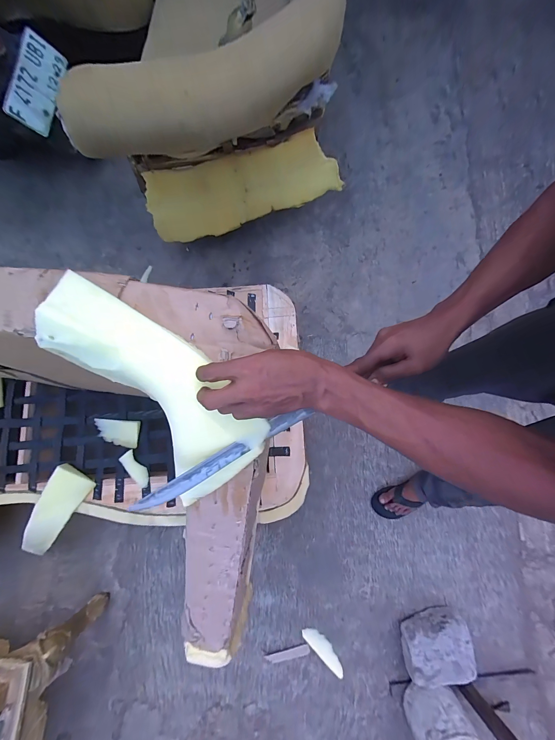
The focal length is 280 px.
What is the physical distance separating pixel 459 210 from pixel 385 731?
198.4 cm

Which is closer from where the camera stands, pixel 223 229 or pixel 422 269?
pixel 223 229

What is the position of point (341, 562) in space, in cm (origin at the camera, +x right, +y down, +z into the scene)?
(22.6, 68.5, 100.7)

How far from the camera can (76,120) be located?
2.162ft

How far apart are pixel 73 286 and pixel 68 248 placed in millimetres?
1171

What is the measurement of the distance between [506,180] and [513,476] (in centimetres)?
172.5

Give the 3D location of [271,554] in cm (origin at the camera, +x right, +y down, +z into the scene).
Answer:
(-2.1, 65.0, 100.2)

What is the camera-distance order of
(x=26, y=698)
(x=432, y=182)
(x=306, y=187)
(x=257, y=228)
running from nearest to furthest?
1. (x=26, y=698)
2. (x=306, y=187)
3. (x=257, y=228)
4. (x=432, y=182)

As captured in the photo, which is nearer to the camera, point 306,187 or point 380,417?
point 380,417

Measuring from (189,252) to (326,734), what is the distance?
68.97 inches

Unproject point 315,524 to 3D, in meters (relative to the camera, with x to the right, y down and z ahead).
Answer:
(0.137, 0.558, 1.024)

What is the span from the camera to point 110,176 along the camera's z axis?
1.151 meters

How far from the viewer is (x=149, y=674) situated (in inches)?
37.03

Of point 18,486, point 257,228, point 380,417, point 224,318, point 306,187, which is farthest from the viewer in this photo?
point 257,228

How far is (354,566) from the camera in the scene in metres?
1.006

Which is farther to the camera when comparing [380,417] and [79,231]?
[79,231]

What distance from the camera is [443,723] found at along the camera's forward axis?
0.788 meters

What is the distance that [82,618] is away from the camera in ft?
2.908

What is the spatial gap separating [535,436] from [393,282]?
3.690ft

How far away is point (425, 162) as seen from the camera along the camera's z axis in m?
1.377

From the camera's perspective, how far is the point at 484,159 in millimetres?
1392

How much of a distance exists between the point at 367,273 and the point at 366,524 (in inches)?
39.86

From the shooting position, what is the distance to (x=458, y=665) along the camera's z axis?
0.858 m
